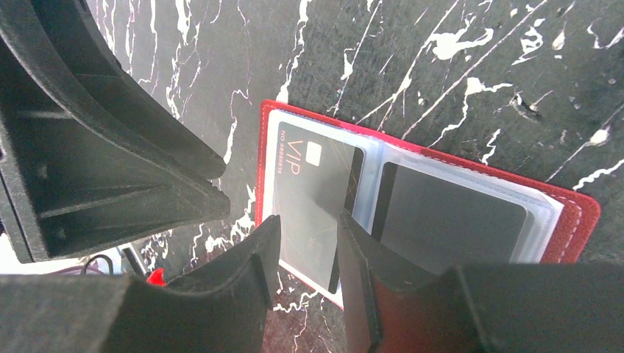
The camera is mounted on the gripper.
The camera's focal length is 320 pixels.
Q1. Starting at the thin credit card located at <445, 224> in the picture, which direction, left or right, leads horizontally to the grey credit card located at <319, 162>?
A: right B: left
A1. B

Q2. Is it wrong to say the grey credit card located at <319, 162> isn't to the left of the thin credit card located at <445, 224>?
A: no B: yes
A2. B

